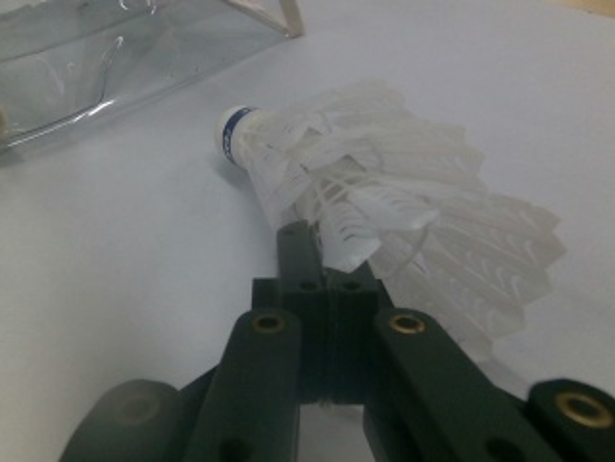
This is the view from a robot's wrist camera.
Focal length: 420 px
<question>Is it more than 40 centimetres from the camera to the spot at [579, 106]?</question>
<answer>no</answer>
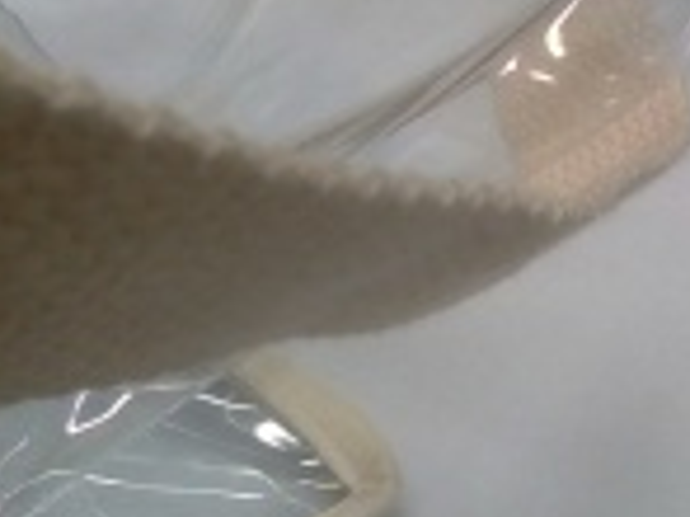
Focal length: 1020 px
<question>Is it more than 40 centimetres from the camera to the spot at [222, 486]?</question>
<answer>no</answer>
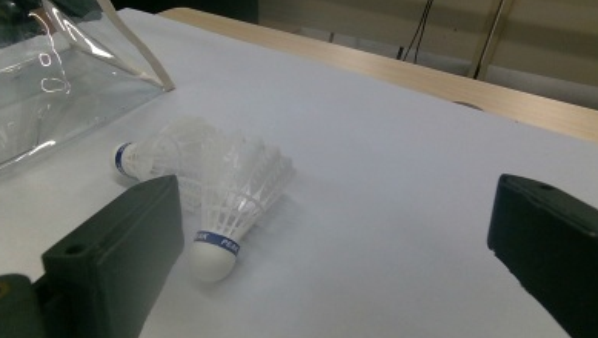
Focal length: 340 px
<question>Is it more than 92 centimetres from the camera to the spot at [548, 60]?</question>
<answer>yes</answer>
